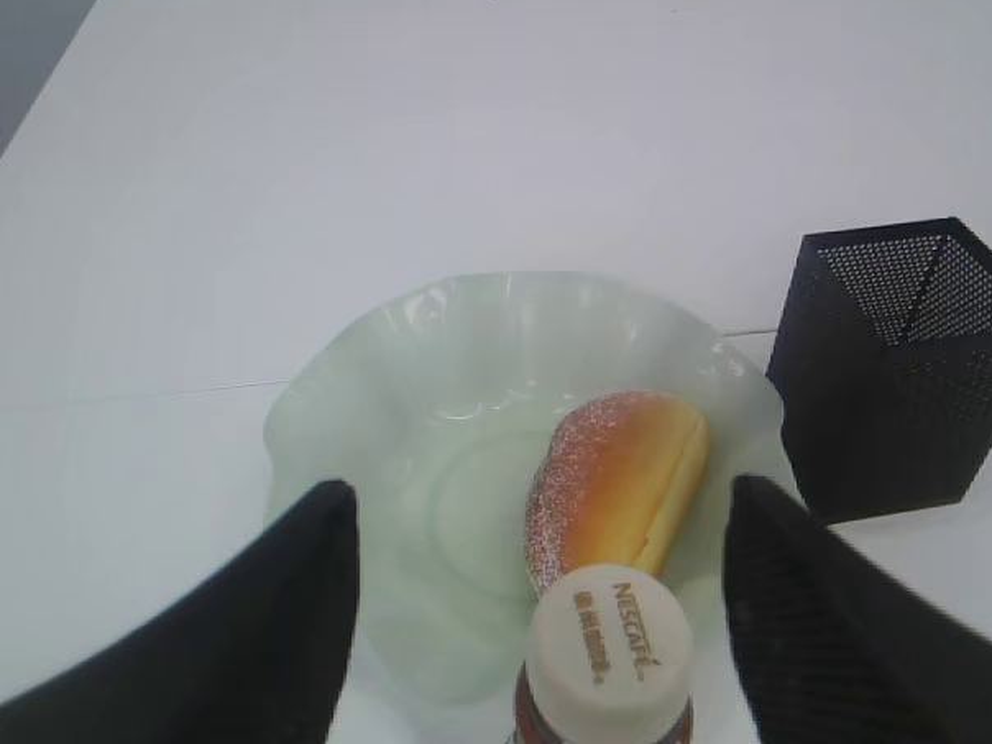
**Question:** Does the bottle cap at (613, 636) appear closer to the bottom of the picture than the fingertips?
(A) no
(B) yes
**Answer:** B

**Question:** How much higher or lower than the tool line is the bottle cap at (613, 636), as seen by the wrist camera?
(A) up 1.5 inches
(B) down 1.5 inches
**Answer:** B

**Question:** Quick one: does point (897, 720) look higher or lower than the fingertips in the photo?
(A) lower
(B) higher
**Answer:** A

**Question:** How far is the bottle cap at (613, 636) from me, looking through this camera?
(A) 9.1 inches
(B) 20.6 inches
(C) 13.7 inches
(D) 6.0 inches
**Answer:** D

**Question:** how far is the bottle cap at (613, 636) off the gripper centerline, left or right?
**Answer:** Right 0.5 inches.

